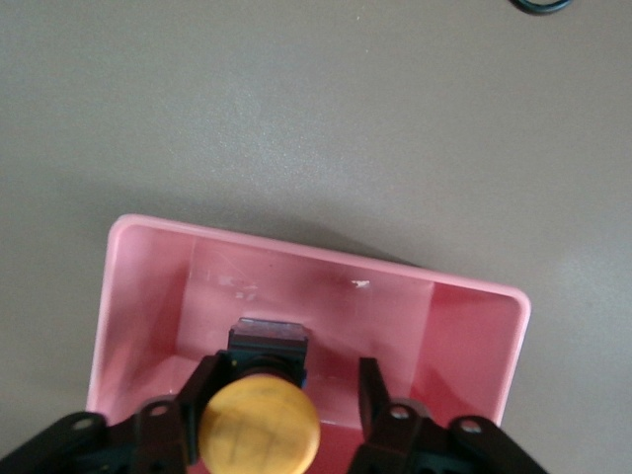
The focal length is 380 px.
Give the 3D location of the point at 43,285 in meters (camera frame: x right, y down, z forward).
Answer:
(-0.139, 0.024, 0.192)

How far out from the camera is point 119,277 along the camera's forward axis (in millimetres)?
126

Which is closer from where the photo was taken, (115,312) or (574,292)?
(115,312)

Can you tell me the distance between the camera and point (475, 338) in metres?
0.16

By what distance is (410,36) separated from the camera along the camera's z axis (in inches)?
7.45

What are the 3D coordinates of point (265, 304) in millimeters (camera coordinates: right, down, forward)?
(-27, 34, 197)

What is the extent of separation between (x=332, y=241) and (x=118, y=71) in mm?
134

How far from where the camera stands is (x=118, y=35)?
0.18 m

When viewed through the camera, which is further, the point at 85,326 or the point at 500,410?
the point at 85,326

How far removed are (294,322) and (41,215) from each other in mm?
137

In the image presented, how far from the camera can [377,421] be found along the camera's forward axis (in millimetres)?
110

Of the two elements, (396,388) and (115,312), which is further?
(396,388)

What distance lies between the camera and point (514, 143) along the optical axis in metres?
0.20

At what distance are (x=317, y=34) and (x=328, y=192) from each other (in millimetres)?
78

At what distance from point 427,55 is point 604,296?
6.35 inches

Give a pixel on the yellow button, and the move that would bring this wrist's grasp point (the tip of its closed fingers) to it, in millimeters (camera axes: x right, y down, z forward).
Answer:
[260,427], offset (-7, -1, -45)

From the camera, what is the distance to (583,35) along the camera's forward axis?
19.3 cm

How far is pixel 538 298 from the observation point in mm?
205
